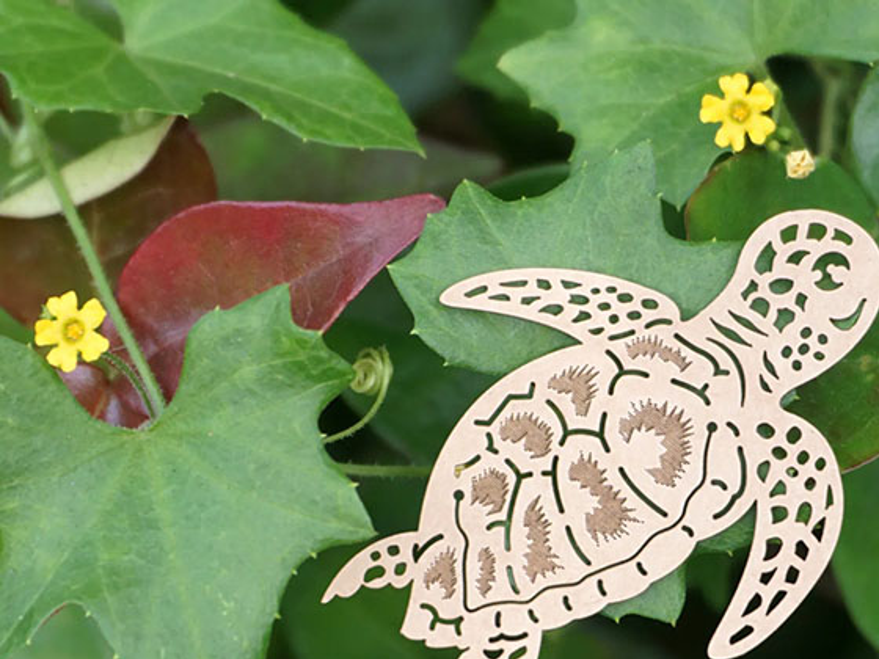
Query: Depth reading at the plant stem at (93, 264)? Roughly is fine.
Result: about 26 centimetres
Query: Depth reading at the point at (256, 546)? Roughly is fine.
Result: about 25 centimetres
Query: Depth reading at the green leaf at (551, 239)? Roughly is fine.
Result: about 26 centimetres
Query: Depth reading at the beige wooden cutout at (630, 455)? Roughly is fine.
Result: about 25 centimetres
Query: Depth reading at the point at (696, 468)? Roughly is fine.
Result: about 25 centimetres
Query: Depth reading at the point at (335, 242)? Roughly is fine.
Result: about 27 centimetres
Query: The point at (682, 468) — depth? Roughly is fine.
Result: about 25 centimetres
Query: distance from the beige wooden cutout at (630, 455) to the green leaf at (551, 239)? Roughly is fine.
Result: about 3 centimetres
